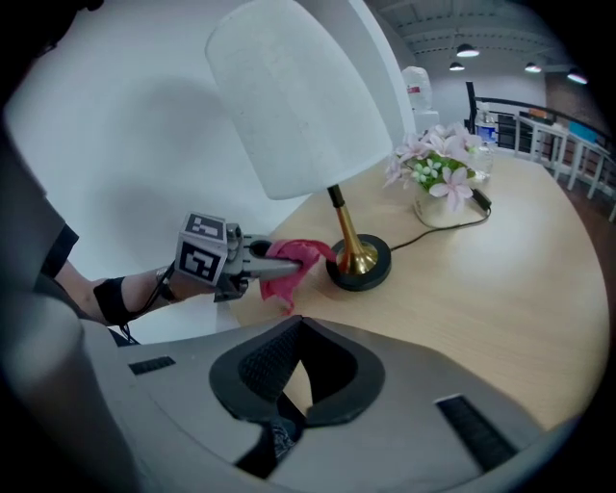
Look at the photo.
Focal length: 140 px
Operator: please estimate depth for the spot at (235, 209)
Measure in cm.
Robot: 45.7 centimeters
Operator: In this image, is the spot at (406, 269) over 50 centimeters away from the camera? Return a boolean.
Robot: false
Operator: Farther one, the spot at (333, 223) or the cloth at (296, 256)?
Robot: the spot at (333, 223)
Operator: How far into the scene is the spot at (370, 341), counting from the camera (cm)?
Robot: 7.0 centimeters
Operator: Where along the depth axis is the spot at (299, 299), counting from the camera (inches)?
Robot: 11.5 inches
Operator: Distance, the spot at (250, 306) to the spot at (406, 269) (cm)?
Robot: 35.7 centimeters
